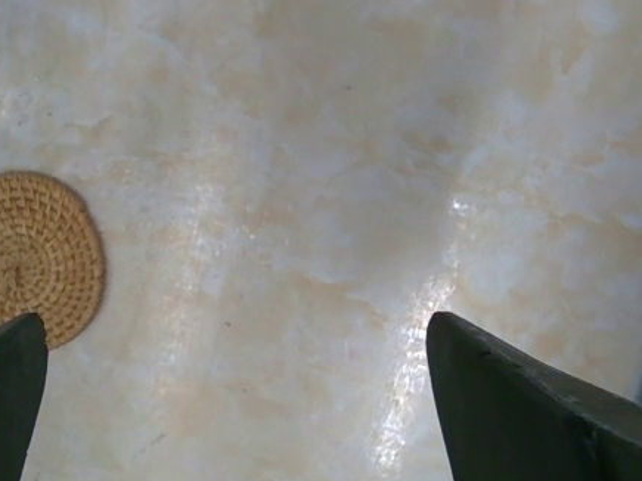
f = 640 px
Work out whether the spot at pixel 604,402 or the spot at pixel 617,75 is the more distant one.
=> the spot at pixel 617,75
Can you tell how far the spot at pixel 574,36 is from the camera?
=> 29.8 cm
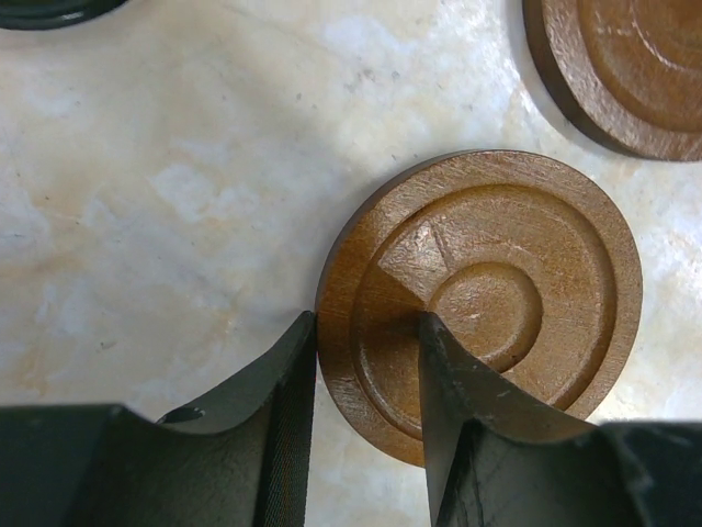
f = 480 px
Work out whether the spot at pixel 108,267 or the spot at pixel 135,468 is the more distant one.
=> the spot at pixel 108,267
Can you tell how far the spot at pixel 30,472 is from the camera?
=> 3.2 cm
